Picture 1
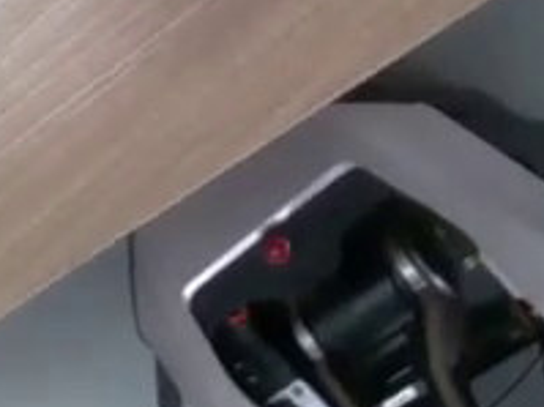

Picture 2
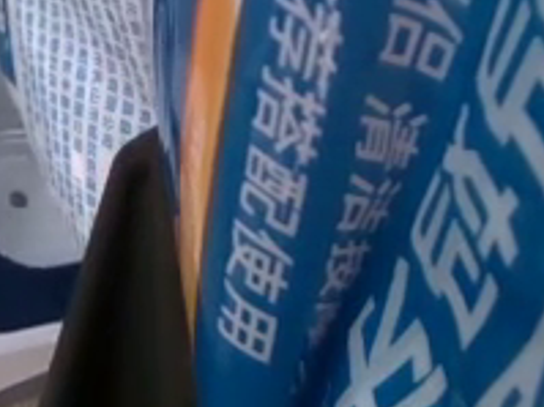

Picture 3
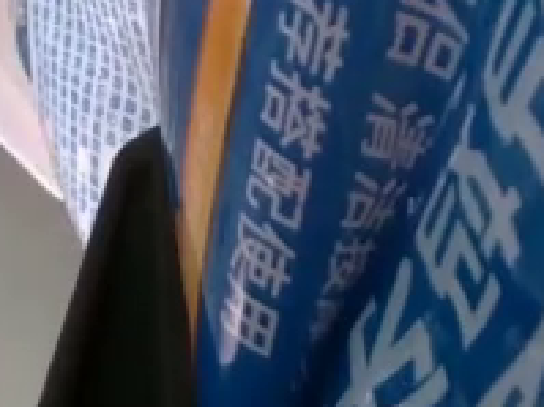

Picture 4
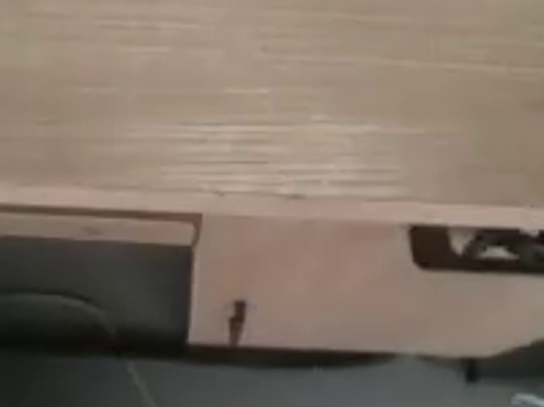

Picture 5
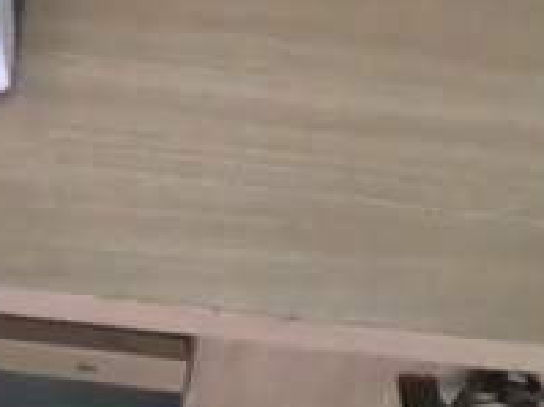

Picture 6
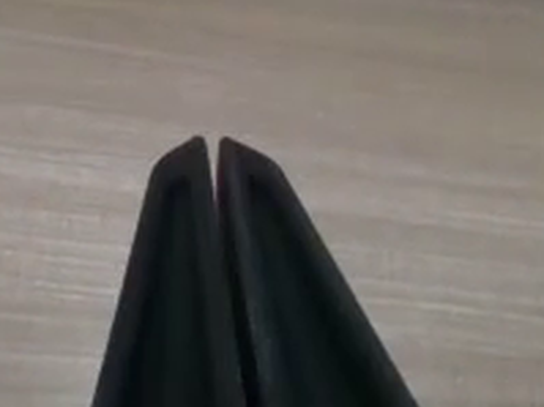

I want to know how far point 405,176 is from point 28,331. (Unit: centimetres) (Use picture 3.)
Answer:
129.2
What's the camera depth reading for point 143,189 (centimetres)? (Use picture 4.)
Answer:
38.4
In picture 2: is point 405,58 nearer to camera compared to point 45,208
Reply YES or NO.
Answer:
YES.
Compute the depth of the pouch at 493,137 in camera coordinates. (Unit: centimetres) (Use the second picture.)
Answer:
6.0
